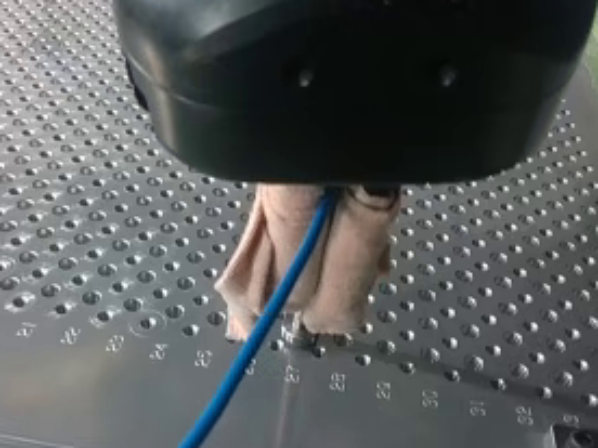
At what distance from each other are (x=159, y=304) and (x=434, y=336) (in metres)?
0.131

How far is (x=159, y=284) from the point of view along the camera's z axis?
1.047 feet

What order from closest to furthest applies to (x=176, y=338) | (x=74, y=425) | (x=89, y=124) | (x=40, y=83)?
(x=74, y=425) → (x=176, y=338) → (x=89, y=124) → (x=40, y=83)

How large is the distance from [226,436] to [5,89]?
0.316 m

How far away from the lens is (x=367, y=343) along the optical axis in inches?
11.95

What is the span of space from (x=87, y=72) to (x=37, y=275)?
0.220m

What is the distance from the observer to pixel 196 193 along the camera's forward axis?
381mm

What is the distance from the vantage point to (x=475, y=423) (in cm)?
27.5

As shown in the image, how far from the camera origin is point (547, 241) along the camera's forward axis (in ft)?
1.243

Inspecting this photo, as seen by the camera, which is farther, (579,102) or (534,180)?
(579,102)

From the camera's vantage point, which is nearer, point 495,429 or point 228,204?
point 495,429

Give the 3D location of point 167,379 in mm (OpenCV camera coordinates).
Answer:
(-55, 66, 275)

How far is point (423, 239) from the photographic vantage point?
1.209 feet

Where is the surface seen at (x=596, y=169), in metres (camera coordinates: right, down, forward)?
(0.198, -0.036, 0.448)

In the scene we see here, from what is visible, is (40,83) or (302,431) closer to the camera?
(302,431)

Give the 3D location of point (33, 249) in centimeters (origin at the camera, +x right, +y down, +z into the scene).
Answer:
(-13.4, 1.3, 32.9)

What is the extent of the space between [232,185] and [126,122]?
0.329 feet

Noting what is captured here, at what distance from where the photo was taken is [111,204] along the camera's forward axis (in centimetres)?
36.5

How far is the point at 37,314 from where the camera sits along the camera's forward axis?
11.64 inches

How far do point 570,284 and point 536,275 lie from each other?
1.8 centimetres

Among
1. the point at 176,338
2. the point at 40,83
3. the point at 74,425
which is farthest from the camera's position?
the point at 40,83

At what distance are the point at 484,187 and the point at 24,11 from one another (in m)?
0.409

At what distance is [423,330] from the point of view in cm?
31.4
